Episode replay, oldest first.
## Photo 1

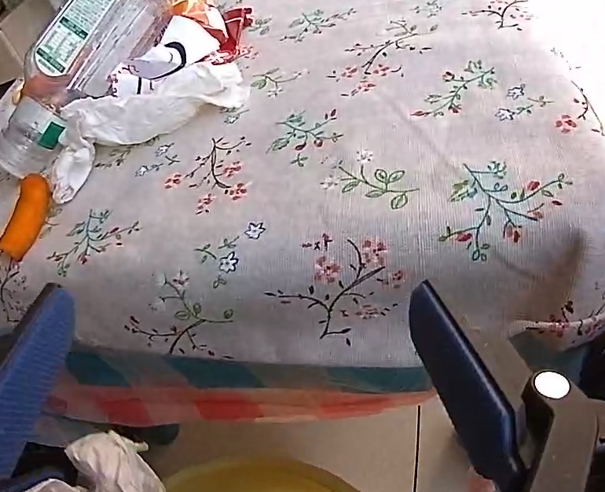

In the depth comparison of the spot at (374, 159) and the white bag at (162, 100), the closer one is the spot at (374, 159).
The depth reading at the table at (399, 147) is 21.4 cm.
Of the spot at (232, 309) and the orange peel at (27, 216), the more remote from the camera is the orange peel at (27, 216).
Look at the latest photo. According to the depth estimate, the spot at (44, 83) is 25.8 cm from the camera.
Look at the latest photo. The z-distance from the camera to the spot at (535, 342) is 17.3 cm.
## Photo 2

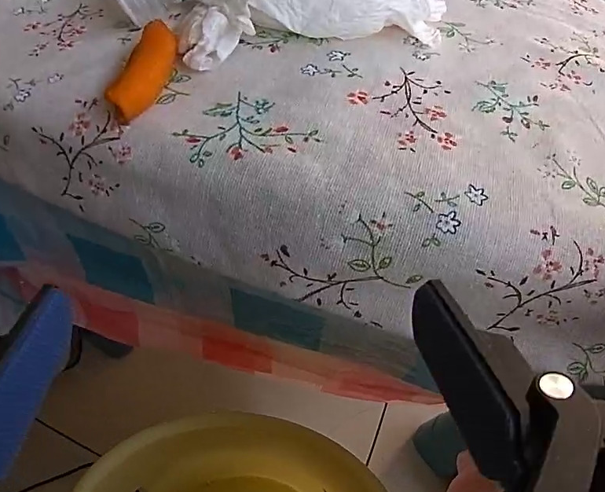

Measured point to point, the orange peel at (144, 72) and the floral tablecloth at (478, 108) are 16.5 cm apart.
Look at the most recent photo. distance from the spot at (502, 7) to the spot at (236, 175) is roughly 23.5 cm
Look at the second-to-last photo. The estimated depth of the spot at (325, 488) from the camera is 35.2 cm.
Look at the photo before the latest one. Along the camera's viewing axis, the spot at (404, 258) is 18.1 cm out.
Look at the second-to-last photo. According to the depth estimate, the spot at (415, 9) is 28.7 cm from the camera.
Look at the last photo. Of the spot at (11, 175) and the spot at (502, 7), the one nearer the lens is the spot at (11, 175).
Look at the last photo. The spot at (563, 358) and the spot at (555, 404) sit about 14.0 cm from each other.
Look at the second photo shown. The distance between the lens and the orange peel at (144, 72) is 20.4 cm.
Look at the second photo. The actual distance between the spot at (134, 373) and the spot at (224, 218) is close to 44.1 cm.
